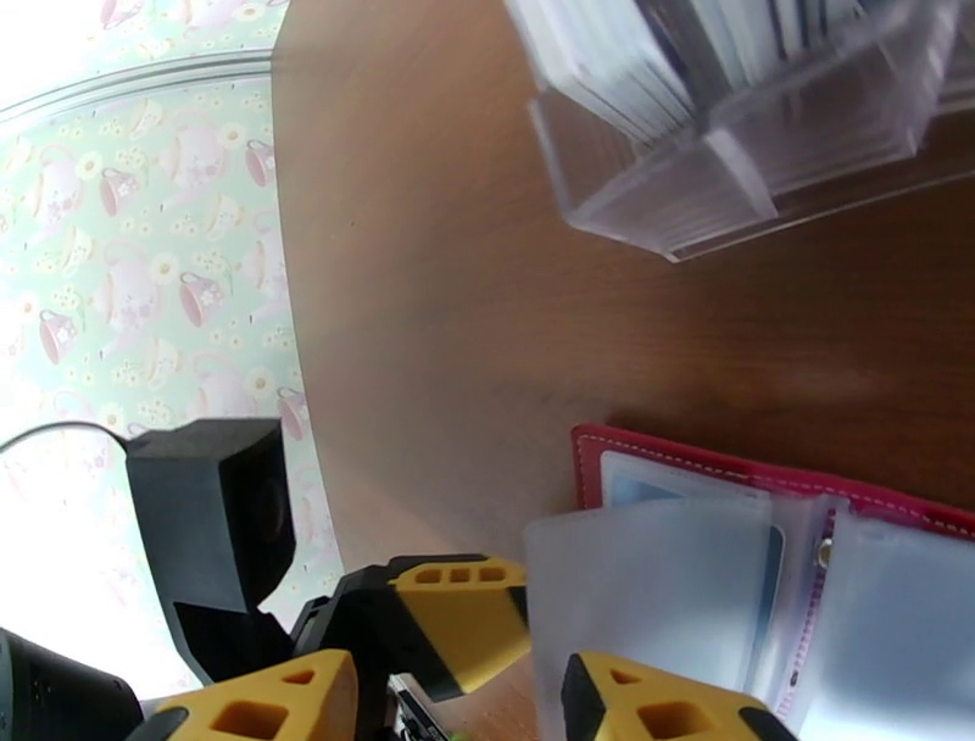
The gripper tips — how far from the wallet? In inches, please. Answer in a sentence.
Answer: I'd put it at 2.7 in.
